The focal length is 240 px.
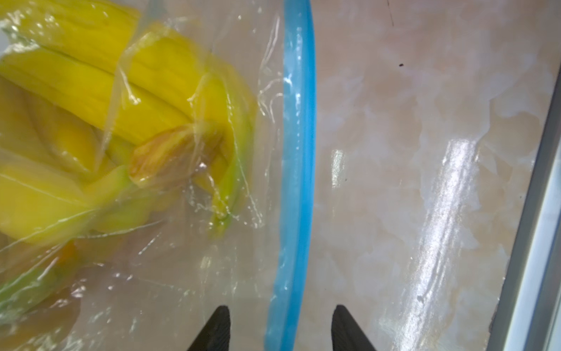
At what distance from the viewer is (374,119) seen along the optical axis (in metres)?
0.156

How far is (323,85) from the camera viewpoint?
0.166 m

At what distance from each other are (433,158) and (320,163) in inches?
2.70

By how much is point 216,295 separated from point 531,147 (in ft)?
0.706

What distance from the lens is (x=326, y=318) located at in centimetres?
15.3

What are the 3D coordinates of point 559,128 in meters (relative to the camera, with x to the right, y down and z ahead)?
(0.156, -0.024, 0.132)

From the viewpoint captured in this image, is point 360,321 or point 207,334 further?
point 360,321

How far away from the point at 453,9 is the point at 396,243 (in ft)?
0.465

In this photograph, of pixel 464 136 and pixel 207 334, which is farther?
pixel 464 136

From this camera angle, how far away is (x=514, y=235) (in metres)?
0.132

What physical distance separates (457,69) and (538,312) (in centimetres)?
13.6

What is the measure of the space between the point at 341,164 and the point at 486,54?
104 mm

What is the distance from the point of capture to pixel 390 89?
155 millimetres

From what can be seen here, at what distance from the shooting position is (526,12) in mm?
140

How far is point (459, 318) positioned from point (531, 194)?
7.7 centimetres

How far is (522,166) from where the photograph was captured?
0.134 metres

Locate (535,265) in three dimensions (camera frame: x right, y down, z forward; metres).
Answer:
(0.141, 0.047, 0.129)

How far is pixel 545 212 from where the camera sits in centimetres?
13.0

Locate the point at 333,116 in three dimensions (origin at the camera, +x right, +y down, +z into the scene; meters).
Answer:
(0.036, -0.037, 0.163)

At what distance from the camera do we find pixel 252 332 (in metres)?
0.163

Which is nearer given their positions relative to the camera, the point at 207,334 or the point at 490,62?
the point at 207,334
